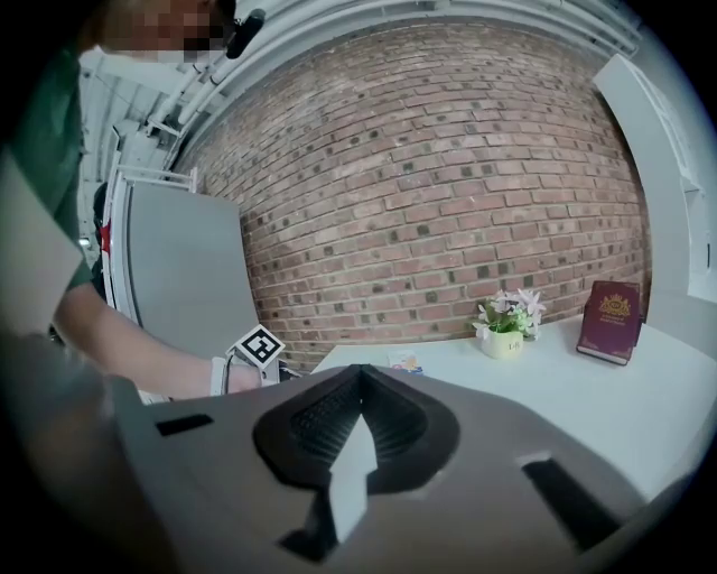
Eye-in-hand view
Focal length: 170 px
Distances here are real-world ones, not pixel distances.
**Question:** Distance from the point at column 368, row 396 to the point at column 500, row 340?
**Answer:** ~47.3 centimeters

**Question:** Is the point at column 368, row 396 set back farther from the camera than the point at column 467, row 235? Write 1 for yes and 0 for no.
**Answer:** 0

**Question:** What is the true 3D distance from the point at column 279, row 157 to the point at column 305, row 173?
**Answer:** ~20.4 centimeters

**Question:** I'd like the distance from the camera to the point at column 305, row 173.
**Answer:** ~63.9 centimeters

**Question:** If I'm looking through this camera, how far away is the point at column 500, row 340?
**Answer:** ~36.9 centimeters

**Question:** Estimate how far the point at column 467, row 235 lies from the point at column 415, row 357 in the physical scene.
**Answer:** ~43.2 centimeters

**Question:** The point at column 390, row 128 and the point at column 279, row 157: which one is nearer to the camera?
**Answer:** The point at column 390, row 128

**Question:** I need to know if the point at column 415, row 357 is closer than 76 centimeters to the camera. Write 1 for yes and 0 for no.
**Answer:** 1

